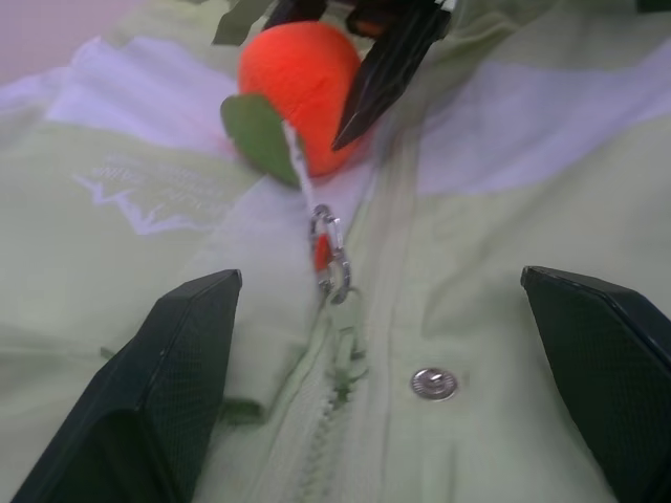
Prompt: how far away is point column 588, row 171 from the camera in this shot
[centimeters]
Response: 13.0 centimeters.

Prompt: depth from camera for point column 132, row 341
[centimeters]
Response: 6.7 centimeters.

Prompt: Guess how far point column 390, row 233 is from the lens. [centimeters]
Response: 14.3 centimeters.

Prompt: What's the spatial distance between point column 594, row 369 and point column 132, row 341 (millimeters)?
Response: 80 millimeters.

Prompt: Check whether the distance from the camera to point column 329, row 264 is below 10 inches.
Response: Yes.

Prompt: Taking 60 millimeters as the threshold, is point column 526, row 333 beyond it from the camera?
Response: Yes.

